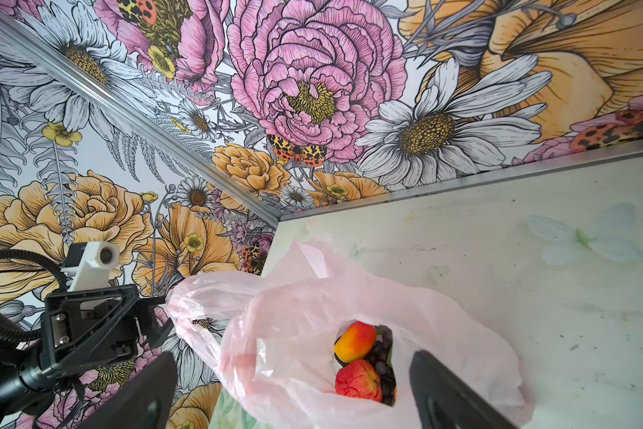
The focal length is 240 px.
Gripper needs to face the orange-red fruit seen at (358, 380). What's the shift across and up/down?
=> 98 mm to the right, then 255 mm down
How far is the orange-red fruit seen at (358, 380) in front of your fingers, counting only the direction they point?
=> 155 mm
